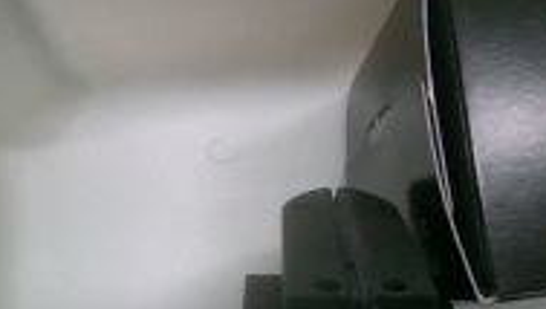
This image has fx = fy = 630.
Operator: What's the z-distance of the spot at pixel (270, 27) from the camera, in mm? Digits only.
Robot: 125
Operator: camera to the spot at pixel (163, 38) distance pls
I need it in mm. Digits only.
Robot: 125
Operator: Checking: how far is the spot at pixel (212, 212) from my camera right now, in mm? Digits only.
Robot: 133
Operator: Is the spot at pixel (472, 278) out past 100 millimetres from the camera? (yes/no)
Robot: no
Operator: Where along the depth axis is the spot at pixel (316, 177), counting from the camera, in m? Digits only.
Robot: 0.14
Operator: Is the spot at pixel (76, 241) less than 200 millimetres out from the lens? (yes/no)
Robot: yes
